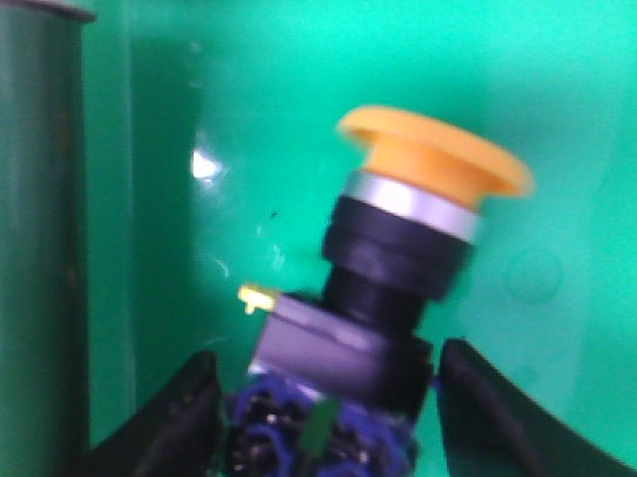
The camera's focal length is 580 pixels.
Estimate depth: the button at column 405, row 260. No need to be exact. It's about 103mm away.
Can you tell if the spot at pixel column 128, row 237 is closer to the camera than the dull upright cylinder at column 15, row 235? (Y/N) N
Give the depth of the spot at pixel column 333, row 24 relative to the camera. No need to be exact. That's 144mm.
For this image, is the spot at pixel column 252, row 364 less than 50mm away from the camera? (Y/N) N
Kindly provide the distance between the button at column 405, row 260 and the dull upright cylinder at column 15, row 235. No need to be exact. Straight line: 62mm.
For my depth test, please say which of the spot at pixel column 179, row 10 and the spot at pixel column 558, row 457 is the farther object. It's the spot at pixel column 179, row 10.
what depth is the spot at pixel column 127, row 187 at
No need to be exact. That's 146mm.
